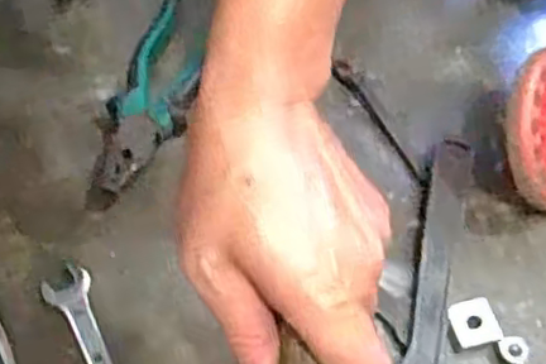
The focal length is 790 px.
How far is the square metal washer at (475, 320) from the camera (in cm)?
48.4
